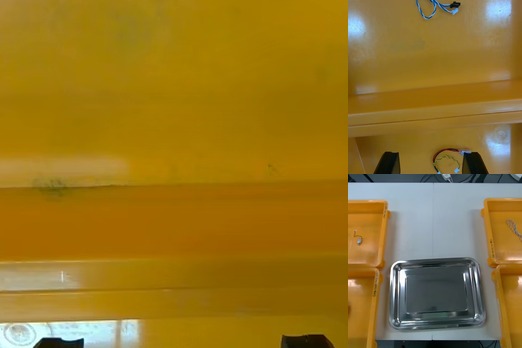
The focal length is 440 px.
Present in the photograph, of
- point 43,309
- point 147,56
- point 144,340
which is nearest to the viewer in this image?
point 43,309

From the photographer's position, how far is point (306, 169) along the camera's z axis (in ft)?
0.758

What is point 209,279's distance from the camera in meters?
0.179

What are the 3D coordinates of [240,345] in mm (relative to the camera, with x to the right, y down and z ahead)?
(41, 106, 273)

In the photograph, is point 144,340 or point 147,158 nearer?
point 147,158

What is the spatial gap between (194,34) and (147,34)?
23 millimetres

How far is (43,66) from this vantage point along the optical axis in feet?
0.697

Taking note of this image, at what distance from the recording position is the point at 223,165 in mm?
230

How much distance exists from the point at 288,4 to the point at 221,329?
0.624 ft

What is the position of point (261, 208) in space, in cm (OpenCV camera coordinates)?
(4.2, 1.6, 21.1)

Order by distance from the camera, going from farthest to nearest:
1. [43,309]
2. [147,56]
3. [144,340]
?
[144,340], [147,56], [43,309]

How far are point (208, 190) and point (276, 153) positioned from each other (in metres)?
0.041

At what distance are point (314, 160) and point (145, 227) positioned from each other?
0.098 metres

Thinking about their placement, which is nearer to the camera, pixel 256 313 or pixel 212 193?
pixel 256 313

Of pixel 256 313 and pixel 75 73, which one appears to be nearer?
pixel 256 313

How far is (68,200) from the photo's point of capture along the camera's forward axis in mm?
224

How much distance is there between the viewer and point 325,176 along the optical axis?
0.232m

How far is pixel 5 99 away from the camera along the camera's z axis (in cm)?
21.8

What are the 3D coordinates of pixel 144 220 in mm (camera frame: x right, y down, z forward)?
(-14, 21, 203)

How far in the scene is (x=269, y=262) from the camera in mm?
176

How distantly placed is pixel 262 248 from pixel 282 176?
65mm

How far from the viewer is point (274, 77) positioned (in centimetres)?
21.4

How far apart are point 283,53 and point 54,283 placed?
148mm
